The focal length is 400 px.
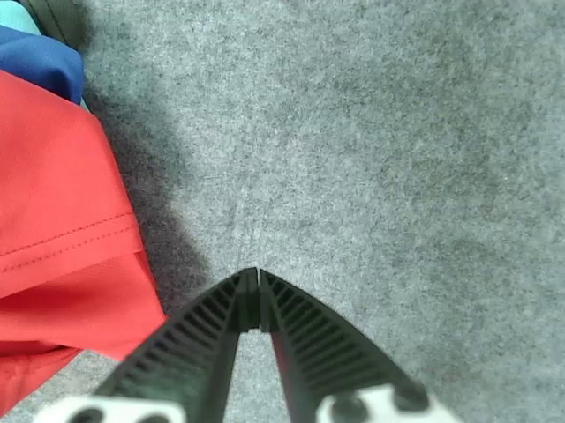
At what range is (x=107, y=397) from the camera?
0.075 m

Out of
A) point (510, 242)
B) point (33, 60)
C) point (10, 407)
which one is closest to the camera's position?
point (33, 60)

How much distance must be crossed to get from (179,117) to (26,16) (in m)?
0.081

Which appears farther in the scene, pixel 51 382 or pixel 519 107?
pixel 51 382

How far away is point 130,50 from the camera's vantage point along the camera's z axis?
208mm

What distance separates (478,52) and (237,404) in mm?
250

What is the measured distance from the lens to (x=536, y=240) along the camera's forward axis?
235 millimetres

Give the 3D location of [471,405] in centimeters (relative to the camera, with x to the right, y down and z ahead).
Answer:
(12.4, 12.6, 25.9)

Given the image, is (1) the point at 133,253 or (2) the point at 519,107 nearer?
(1) the point at 133,253

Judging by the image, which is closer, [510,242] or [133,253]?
[133,253]

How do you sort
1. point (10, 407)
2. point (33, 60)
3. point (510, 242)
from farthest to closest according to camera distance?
point (510, 242) → point (10, 407) → point (33, 60)

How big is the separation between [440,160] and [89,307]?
196 mm

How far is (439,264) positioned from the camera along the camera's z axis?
9.35 inches

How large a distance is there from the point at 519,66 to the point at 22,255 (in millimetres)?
254

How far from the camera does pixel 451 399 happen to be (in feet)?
0.846

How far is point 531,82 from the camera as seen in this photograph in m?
0.214

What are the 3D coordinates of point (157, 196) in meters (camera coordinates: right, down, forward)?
(-0.070, -0.009, 0.226)

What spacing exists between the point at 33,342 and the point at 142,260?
64 millimetres

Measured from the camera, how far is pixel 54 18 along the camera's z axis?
0.190m

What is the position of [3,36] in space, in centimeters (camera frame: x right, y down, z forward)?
(-11.3, -7.2, 16.2)

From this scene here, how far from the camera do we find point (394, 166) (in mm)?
223

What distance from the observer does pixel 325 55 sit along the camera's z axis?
21.0 cm

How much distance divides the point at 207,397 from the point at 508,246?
21.8cm
